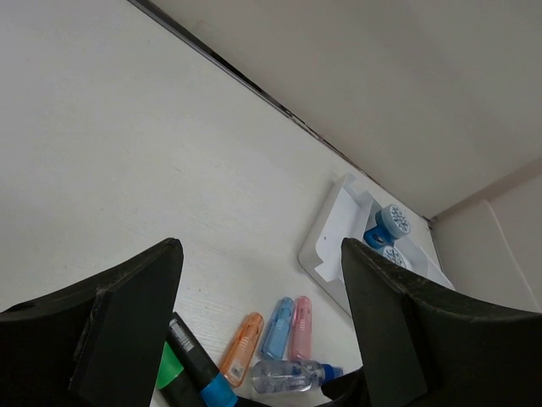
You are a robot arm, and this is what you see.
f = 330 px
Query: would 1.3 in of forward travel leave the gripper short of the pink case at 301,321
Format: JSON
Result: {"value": true}
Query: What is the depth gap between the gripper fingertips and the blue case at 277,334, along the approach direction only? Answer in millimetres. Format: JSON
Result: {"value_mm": 47}
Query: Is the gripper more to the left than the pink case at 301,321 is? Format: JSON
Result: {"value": true}
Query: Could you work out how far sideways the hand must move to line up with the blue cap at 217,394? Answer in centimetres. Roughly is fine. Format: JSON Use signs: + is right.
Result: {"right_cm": -5}
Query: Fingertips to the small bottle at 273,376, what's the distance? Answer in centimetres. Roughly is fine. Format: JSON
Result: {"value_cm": 26}
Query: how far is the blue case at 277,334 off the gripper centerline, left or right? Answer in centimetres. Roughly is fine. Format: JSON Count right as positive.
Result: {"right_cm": 1}
